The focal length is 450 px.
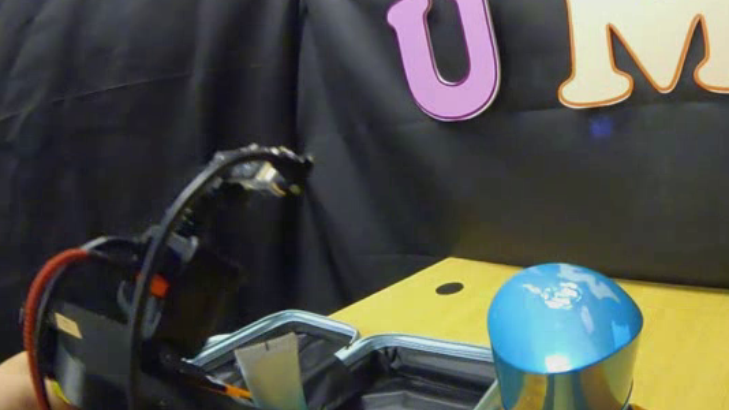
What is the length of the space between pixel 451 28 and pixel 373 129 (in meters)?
0.315

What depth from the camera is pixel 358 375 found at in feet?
1.790

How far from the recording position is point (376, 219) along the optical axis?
41.28 inches

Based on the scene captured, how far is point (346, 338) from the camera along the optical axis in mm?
625

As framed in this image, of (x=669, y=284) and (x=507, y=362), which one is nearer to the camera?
(x=507, y=362)

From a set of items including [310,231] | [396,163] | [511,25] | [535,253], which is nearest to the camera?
[511,25]

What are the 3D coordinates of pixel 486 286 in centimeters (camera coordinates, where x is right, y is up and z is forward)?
(21.8, -16.9, 76.0)

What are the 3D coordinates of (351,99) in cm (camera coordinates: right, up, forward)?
(-4.4, 27.4, 100.8)

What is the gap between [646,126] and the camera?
1.700 feet

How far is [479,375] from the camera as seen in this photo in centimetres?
44.0

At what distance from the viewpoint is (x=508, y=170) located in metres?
0.733

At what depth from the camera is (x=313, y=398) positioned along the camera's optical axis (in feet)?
1.657

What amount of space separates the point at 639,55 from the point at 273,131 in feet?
2.869

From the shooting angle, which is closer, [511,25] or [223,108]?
[511,25]

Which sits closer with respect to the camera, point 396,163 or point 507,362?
point 507,362

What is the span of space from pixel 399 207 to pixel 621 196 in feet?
1.693

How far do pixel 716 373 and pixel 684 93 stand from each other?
1.418ft

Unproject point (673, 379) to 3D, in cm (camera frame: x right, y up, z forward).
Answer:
(32.7, -23.3, 36.3)

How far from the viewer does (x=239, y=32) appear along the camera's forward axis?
3.376ft

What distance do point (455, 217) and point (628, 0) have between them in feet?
1.852

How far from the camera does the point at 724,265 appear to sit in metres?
0.471

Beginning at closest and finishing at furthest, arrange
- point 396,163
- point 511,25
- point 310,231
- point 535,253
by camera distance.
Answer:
point 511,25, point 535,253, point 396,163, point 310,231

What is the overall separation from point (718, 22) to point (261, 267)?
3.657ft
